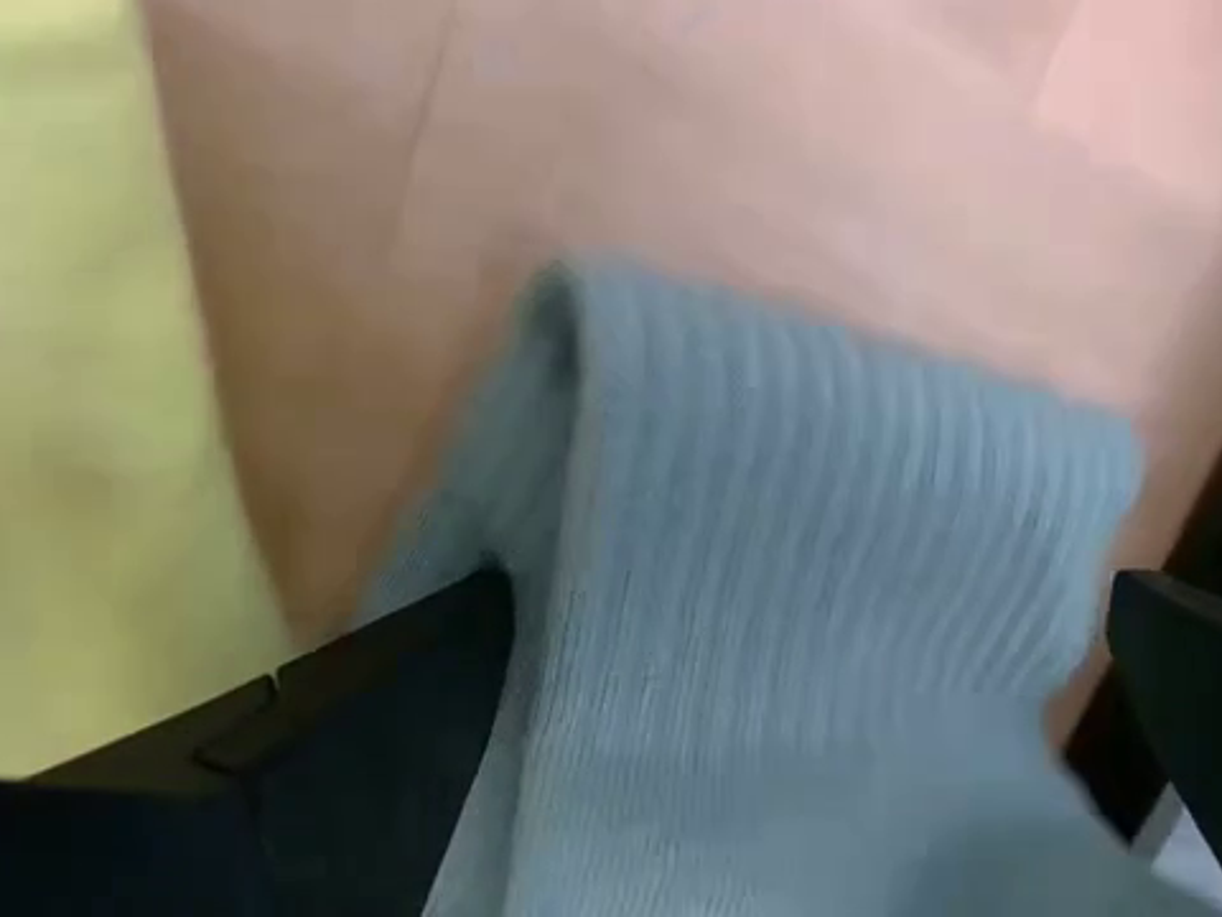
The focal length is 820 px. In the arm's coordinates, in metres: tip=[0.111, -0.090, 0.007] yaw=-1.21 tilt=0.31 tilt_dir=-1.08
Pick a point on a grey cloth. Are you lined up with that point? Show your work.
Grey cloth: pixel (798, 510)
Going straight down, the gripper lands at: (777, 571)
Error right in the picture ≈ 0.002 m
Error up in the picture ≈ 0.009 m
Picture right, in the arm's axes = (cos(yaw), sin(yaw)) = (cos(-1.21), sin(-1.21)) = (0.353, -0.936)
Picture up, in the arm's axes = (-sin(yaw), cos(yaw)) = (0.936, 0.353)
Move = error right × picture right + error up × picture up = 0.002 × (0.353, -0.936) + 0.009 × (0.936, 0.353) = (0.009, 0.001) m
New position = tip + move = (0.111, -0.090) + (0.009, 0.001) = (0.120, -0.089) m
Distance to move = √(0.009² + 0.001²) = 0.009 m
Lined up (within 0.02 m)? 0.009 < 0.02, so yes
